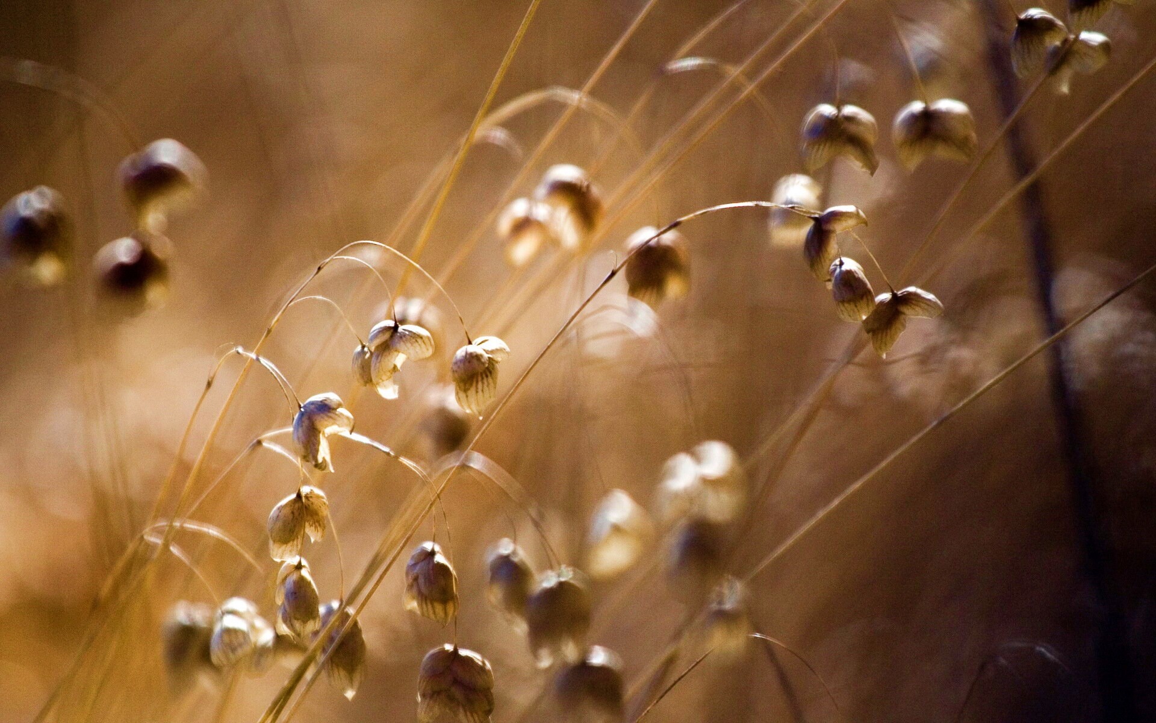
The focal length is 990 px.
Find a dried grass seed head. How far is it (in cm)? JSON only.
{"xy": [839, 137], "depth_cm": 15.5}
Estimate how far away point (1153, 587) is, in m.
0.210
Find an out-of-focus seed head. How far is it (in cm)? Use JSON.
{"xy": [344, 648], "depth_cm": 13.9}
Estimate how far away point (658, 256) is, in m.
0.162
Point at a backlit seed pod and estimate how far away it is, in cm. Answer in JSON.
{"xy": [559, 617], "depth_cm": 14.2}
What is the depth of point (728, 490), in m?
0.155
